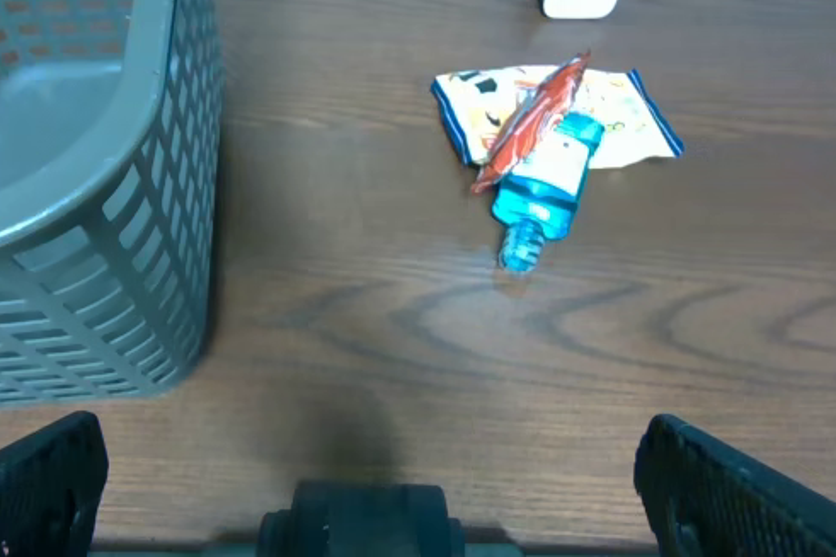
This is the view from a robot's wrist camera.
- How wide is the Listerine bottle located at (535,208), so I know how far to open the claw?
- 6.7cm.
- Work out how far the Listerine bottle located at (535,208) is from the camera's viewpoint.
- 47.3cm.
